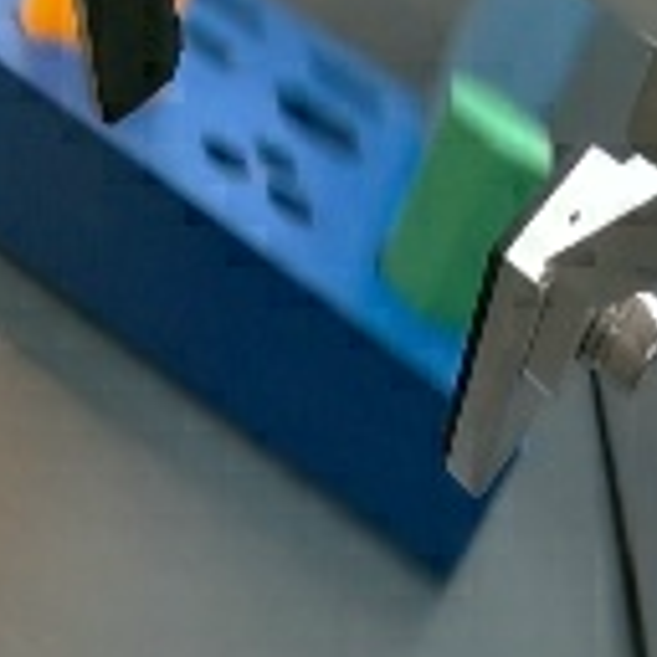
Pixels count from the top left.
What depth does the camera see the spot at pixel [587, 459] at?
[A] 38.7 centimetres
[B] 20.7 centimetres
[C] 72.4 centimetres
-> [A] 38.7 centimetres
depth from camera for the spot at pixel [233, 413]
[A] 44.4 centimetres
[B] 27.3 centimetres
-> [B] 27.3 centimetres
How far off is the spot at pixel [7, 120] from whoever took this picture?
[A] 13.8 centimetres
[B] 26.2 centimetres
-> [B] 26.2 centimetres
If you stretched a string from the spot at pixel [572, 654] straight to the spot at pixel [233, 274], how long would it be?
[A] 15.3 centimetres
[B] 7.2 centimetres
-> [A] 15.3 centimetres
